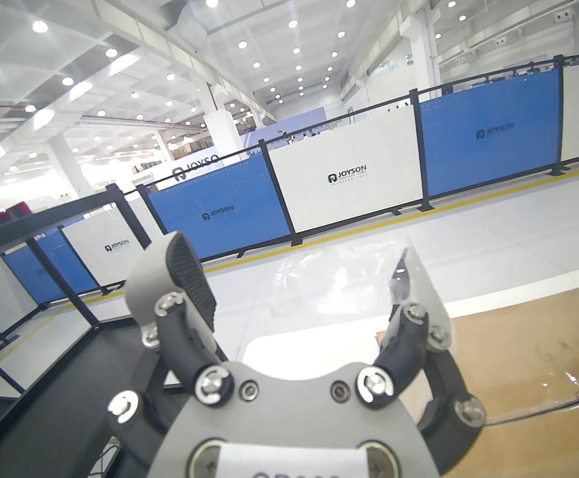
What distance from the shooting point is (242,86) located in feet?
20.30

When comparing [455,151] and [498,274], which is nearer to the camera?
[498,274]

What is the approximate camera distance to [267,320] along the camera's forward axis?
1.57m

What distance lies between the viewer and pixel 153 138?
222.29 inches

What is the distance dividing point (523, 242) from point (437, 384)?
2068 millimetres

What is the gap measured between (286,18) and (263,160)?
4669 millimetres

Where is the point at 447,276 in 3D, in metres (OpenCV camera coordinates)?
(1.008, 0.249, 1.397)

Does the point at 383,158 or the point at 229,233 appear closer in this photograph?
the point at 383,158

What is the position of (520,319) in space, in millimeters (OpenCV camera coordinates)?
(256, 92, 225)

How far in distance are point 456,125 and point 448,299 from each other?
69.90 inches

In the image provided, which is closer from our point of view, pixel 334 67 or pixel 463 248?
pixel 463 248

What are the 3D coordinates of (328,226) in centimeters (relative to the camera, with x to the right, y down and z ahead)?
(39.8, -14.9, 255.7)

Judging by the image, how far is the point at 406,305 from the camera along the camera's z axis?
8.7 centimetres

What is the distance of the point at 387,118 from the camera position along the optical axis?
2016mm

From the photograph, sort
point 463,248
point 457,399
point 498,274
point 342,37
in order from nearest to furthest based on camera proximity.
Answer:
point 457,399 < point 498,274 < point 463,248 < point 342,37

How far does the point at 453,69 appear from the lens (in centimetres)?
504.8

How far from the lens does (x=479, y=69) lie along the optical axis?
4.80 metres

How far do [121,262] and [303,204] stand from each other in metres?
2.43

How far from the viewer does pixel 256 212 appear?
2490mm

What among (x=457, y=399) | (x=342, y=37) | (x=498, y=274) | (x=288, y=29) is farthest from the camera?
(x=342, y=37)

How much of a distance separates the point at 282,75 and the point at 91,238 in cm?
651.6

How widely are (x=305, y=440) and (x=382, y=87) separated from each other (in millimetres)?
7539

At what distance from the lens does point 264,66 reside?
5.76m
